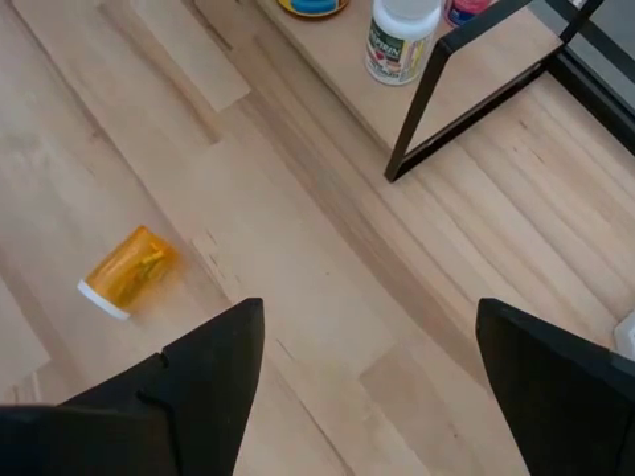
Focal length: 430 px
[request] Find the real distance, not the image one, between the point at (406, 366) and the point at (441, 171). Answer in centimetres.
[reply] 18.1 centimetres
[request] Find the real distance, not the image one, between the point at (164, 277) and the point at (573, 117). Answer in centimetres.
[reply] 41.7 centimetres
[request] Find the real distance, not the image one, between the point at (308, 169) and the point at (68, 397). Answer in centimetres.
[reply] 27.4 centimetres
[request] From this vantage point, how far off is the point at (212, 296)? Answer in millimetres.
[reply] 367 millimetres
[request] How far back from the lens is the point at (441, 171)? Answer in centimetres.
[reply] 39.9 centimetres
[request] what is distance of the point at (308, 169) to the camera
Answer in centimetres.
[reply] 39.9 centimetres
